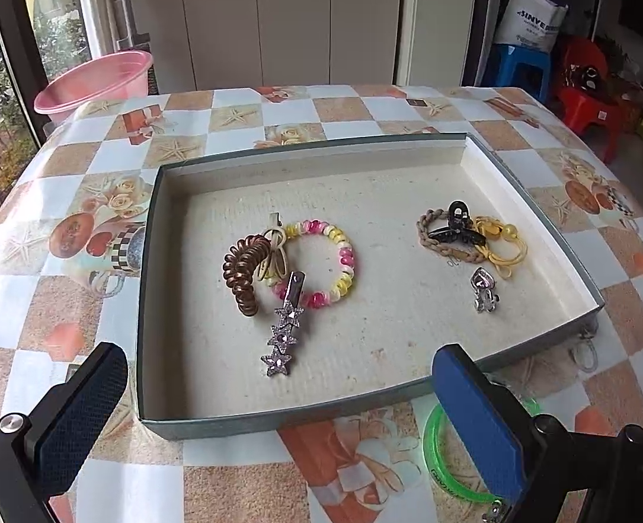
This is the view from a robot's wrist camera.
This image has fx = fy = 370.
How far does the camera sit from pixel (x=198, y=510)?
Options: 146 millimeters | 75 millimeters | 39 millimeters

146 millimeters

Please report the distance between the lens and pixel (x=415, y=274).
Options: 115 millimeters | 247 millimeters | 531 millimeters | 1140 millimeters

247 millimeters

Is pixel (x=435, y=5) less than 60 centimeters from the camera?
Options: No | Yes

No

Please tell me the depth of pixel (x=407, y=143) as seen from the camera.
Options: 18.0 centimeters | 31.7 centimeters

31.7 centimeters

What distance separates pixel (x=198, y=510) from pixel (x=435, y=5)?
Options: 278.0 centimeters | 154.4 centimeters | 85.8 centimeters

154.4 centimeters

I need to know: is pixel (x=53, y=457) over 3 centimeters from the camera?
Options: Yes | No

Yes

